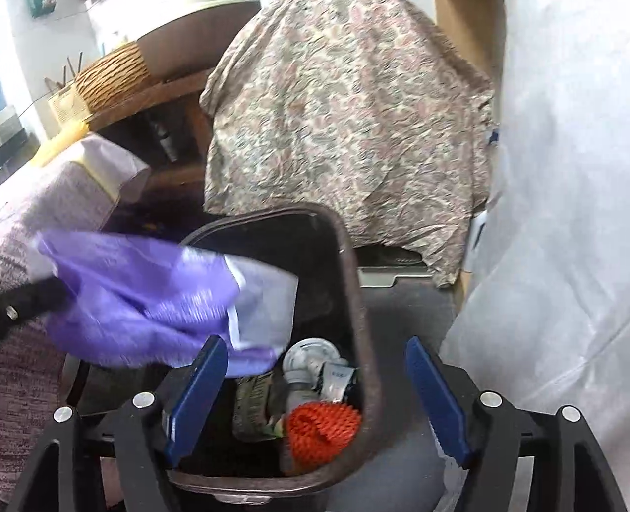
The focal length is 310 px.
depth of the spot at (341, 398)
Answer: Approx. 38.5 centimeters.
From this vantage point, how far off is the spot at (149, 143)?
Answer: Approx. 87.1 centimeters.
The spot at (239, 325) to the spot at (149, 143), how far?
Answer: Approx. 98.0 centimeters.
